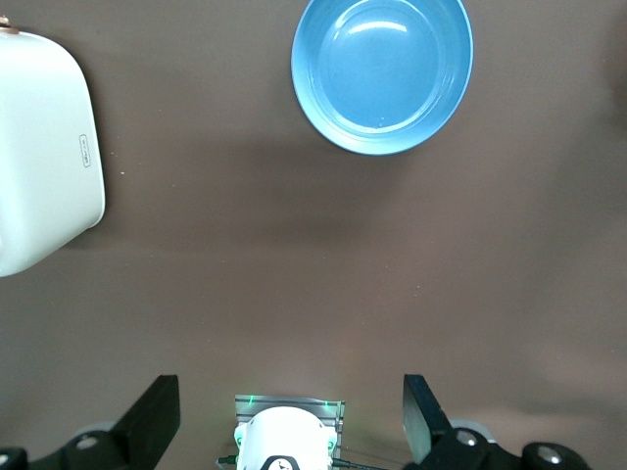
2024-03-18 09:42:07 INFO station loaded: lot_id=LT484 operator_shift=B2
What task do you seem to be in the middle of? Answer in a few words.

Possibly reaching for tabletop items

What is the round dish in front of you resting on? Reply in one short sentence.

The blue dish is on a brown surface.

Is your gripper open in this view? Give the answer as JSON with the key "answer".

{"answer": "yes"}

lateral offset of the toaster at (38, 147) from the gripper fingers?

260 millimeters to the left

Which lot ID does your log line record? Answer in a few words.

LT484

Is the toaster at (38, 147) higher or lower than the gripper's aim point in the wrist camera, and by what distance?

133 millimeters up

